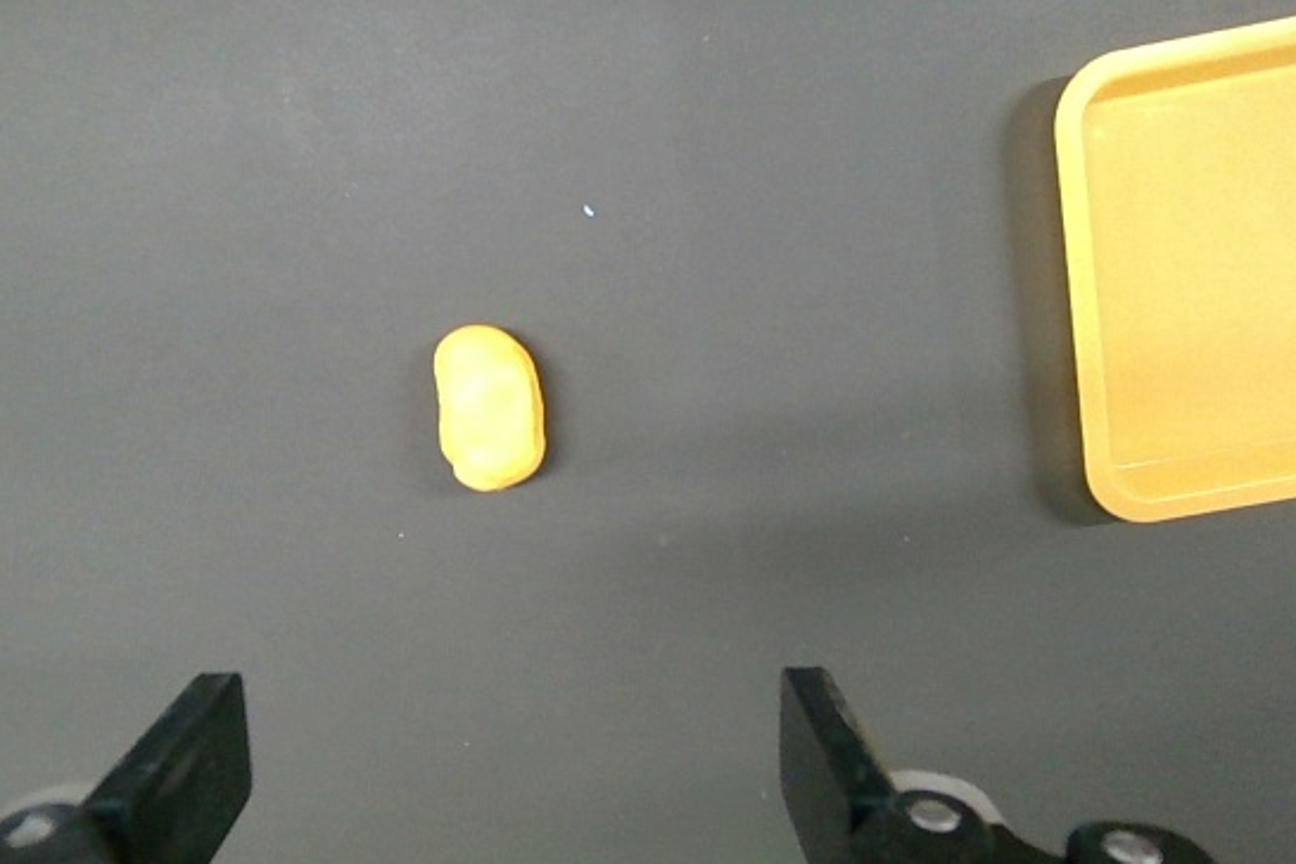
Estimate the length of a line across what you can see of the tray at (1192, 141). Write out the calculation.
Actual size ≈ 26.3 cm
Edge pixels: (1191, 39), (1191, 513)
Apparent size = 513 - 39 = 474 px
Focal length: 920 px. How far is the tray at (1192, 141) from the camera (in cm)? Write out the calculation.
Distance = focal length · actual size / apparent size = 920 · 26.3 / 474 = 51.0 cm
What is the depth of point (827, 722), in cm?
12.8
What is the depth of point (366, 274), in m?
0.538
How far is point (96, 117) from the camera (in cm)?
52.4
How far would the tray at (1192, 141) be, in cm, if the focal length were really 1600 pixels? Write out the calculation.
Distance = focal length · actual size / apparent size = 1600 · 26.3 / 474 = 88.8 cm
